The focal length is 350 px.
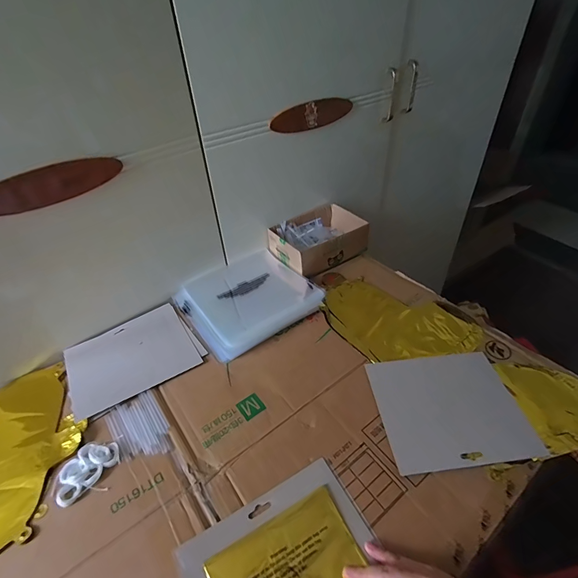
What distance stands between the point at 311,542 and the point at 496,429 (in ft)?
1.04

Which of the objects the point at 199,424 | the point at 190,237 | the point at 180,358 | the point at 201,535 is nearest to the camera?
the point at 201,535

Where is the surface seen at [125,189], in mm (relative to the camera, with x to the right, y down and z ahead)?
(-312, -191, 667)

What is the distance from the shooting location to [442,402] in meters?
0.57

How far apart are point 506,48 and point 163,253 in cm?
106.7

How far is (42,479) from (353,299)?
1.775ft

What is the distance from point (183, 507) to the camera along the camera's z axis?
417mm

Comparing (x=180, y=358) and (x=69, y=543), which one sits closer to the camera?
(x=69, y=543)

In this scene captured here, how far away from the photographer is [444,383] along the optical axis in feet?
1.87

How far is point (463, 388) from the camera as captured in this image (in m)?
0.55

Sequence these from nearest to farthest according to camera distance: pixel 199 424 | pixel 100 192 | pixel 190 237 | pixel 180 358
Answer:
1. pixel 199 424
2. pixel 180 358
3. pixel 100 192
4. pixel 190 237

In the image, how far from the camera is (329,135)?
0.80 m

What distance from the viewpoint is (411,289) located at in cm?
69.6

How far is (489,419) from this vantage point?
522 millimetres

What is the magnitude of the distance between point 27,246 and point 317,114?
0.58 metres

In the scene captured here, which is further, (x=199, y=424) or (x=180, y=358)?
(x=180, y=358)

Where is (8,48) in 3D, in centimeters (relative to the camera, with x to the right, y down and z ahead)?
(-68.0, -58.3, 84.5)

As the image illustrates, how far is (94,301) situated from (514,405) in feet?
2.40

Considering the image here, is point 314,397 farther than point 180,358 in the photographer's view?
No

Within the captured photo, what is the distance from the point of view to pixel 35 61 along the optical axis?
2.885ft

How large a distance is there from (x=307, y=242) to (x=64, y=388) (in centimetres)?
52.2

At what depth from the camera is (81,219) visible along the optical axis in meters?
0.64

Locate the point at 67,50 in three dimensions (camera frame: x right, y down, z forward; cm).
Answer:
(-55.7, -60.0, 87.7)
